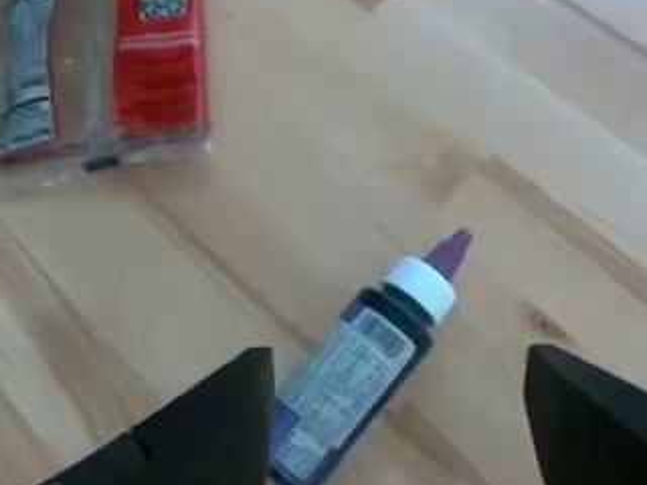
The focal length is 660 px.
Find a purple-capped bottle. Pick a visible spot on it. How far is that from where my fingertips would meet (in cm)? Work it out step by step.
Where the fingertips would meet: at (415, 384), depth ≈ 10.9 cm
Purple-capped bottle: at (344, 382), depth ≈ 23.0 cm
Ahead = object depth − fingertip depth = 23.0 − 10.9 = 12.1 cm
Right of the fingertips ≈ -1.3 cm
Down from the fingertips ≈ 2.0 cm
Total distance = √(ahead² + right² + down²) = √(12.1² + (-1.3)² + 2.0²) = 12.3 cm
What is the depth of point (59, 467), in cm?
25.4
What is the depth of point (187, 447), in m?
0.072
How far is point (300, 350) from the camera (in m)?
0.267
